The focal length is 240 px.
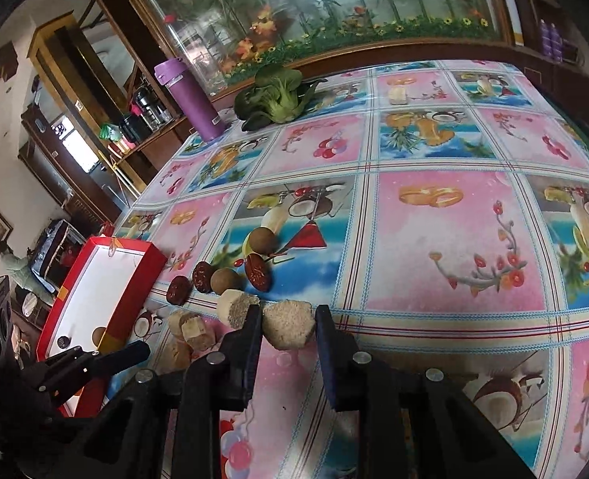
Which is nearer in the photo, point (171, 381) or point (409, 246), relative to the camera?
point (171, 381)

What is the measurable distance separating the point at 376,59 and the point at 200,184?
41.64 inches

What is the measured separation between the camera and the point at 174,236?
28.0 cm

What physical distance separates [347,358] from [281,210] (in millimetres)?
165

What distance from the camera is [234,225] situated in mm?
240

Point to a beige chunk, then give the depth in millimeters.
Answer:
(289, 324), 108 millimeters

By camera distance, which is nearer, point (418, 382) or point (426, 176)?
point (418, 382)

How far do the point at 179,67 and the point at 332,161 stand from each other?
40.6cm

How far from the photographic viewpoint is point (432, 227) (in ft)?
0.497

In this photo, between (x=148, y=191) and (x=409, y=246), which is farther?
(x=148, y=191)

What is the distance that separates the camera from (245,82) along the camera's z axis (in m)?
1.120

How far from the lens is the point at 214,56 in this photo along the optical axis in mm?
1072

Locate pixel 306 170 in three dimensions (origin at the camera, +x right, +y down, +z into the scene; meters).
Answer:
(0.013, -0.073, 0.251)

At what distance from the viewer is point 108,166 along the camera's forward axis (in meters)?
1.645

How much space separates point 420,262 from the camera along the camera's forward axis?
140 mm

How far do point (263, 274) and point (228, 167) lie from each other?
0.756 ft

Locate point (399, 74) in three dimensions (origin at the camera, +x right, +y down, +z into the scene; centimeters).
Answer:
(19.5, -30.5, 34.0)

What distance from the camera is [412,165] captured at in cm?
19.6
